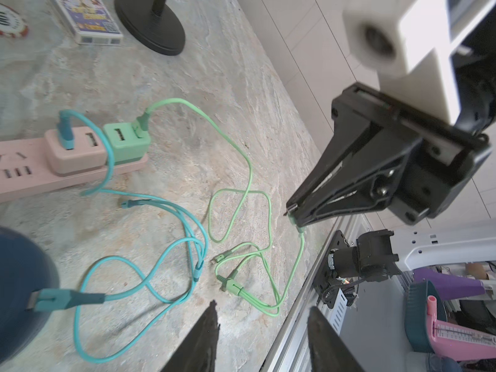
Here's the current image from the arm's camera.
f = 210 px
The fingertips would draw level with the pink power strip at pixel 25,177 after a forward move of 11.0 cm.
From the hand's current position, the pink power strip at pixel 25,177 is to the left.
